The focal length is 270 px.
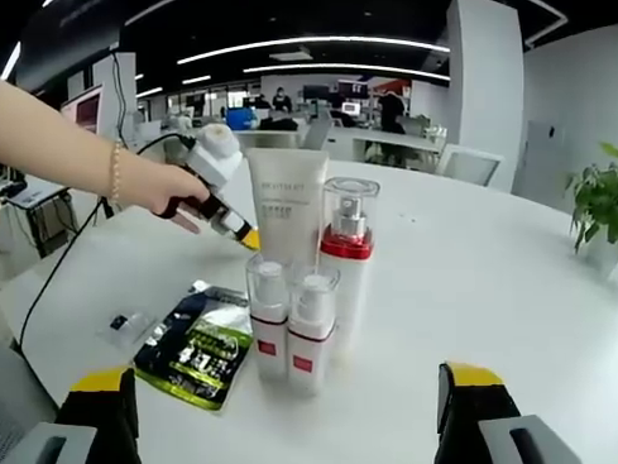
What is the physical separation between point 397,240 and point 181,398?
424 millimetres

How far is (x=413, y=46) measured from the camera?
396.7 centimetres

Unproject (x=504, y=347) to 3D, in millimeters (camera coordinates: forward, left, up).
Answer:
(240, -245, -132)

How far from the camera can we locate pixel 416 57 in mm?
4553

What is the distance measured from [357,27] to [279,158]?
499.2 centimetres

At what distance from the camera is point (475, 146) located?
2.27 m

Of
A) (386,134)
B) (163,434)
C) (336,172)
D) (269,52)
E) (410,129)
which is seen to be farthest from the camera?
(269,52)

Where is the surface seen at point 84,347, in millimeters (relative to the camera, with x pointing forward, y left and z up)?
(210, 264, -132)

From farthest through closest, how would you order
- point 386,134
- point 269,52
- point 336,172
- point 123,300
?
point 269,52, point 386,134, point 336,172, point 123,300

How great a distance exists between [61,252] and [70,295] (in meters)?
0.21

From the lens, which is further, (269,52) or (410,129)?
(269,52)

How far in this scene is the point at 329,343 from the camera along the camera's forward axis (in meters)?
0.18

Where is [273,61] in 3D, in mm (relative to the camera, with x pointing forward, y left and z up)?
(4839, 662, 3655)

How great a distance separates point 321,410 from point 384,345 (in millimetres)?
102

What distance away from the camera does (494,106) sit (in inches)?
79.50

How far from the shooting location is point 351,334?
8.70 inches

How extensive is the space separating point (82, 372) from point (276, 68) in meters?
6.01

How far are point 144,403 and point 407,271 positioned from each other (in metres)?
0.38

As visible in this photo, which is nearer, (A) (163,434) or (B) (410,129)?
(A) (163,434)

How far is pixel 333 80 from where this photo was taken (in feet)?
16.54

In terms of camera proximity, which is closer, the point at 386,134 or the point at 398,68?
the point at 386,134

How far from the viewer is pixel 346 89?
186.27 inches

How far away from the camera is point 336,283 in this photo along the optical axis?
158 millimetres
